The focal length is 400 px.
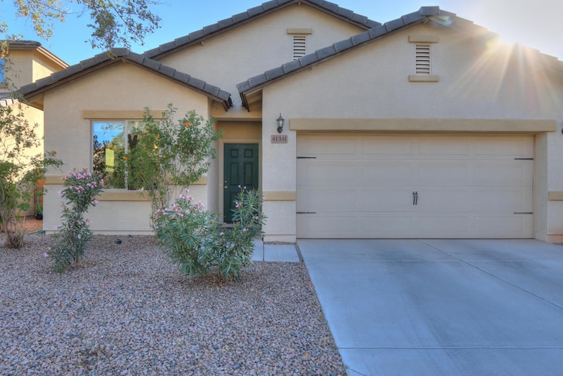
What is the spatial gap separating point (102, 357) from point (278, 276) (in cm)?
287

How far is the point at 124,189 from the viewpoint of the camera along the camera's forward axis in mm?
8987

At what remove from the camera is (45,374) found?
3.04m

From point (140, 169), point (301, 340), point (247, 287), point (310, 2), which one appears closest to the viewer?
point (301, 340)

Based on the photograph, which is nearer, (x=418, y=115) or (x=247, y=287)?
(x=247, y=287)

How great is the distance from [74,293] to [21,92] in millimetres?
5574

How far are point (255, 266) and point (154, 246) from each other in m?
2.66

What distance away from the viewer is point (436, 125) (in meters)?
8.54

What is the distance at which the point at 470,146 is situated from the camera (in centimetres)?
890

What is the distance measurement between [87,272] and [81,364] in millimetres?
2953

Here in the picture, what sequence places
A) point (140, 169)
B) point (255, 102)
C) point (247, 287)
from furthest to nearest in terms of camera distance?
1. point (255, 102)
2. point (140, 169)
3. point (247, 287)

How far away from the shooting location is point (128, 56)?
28.5 ft

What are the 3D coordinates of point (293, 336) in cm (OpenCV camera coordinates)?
(11, 142, 377)

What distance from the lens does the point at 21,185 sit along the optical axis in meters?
7.53

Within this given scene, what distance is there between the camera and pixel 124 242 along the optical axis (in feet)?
27.1

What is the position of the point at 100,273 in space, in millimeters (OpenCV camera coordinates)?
(-2673, 1266, 5803)

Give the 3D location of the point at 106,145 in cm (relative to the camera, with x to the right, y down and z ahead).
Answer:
(-401, -97, 909)

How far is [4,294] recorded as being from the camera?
4.83 meters

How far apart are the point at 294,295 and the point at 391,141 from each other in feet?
16.8

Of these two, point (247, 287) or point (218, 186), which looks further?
point (218, 186)

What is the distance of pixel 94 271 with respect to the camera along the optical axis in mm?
5912

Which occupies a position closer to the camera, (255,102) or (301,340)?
(301,340)

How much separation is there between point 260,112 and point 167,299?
6.08 m
